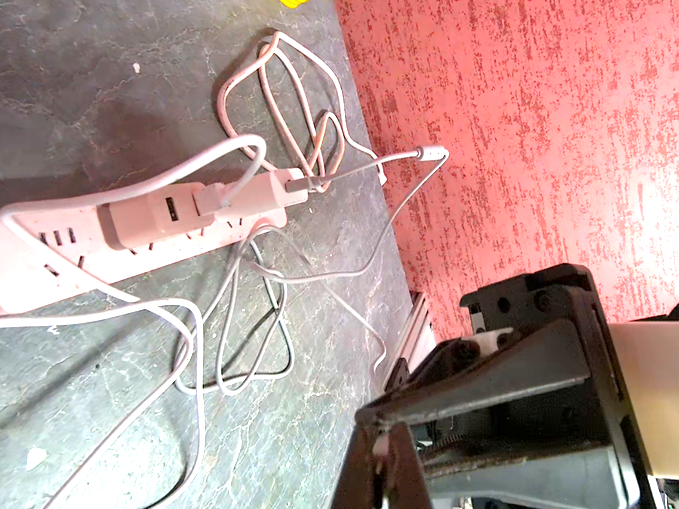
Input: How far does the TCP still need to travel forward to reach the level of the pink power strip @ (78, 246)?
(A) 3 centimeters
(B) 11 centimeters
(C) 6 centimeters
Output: B
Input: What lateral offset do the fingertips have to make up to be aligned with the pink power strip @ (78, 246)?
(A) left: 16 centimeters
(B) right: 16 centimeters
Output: A
